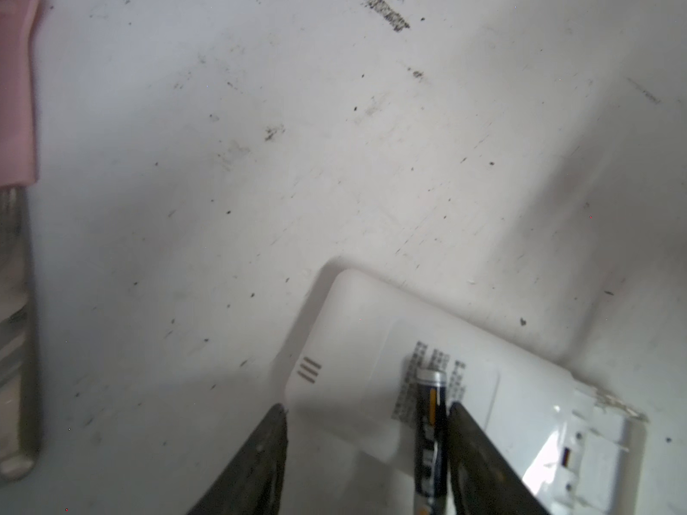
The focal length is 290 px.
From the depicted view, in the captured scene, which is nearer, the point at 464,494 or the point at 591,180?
the point at 464,494

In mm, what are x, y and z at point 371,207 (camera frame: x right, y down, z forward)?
(13, -22, 133)

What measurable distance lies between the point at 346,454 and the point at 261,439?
1.80 inches

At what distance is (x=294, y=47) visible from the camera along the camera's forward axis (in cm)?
15.9

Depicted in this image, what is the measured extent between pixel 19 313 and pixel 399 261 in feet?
0.504

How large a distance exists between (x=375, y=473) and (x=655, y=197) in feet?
0.584

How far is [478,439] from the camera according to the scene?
7.5 centimetres

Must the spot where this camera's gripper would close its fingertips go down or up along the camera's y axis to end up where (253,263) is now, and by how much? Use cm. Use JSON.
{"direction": "up", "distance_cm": 4.7}

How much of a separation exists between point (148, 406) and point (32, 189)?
4.22 inches

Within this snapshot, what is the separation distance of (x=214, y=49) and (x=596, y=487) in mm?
251

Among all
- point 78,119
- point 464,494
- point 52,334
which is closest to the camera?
point 464,494

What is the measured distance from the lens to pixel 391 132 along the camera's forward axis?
0.143 meters

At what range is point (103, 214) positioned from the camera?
13.6 centimetres

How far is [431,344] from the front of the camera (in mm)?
103

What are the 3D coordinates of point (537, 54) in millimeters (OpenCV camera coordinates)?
(112, -109, 156)

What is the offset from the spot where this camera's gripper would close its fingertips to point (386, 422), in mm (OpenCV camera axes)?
(9, 3, 4)

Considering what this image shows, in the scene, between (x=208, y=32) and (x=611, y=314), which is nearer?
(x=611, y=314)

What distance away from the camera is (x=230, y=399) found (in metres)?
0.116

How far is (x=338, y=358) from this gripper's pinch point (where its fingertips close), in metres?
0.019

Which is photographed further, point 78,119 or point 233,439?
point 78,119

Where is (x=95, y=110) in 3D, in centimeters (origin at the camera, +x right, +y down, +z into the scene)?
(-12.2, -6.8, 15.0)

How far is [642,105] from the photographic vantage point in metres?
0.147

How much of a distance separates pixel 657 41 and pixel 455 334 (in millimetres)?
217

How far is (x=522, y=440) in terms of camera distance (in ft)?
0.312

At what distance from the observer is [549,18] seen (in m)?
0.163

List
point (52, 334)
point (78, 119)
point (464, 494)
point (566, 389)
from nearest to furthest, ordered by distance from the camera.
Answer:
point (464, 494) < point (566, 389) < point (52, 334) < point (78, 119)

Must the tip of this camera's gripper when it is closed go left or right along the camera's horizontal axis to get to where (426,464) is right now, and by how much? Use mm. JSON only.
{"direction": "right", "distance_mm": 20}
